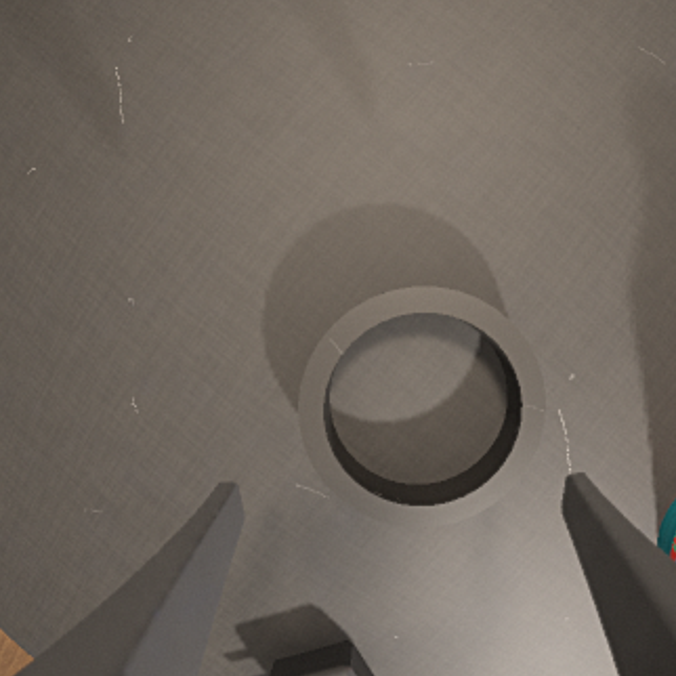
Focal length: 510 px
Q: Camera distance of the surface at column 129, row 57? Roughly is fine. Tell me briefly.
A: Approximately 8 in.
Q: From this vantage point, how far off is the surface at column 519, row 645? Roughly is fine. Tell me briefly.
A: That's 9 in.
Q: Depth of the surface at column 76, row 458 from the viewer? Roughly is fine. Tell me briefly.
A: It's 9 in away.
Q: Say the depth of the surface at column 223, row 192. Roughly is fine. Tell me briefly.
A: Depth: 8 in.
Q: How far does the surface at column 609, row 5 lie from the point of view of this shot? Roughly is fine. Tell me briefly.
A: Approximately 7 in.
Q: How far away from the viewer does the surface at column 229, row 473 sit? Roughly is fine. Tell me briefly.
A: Maybe 9 in.
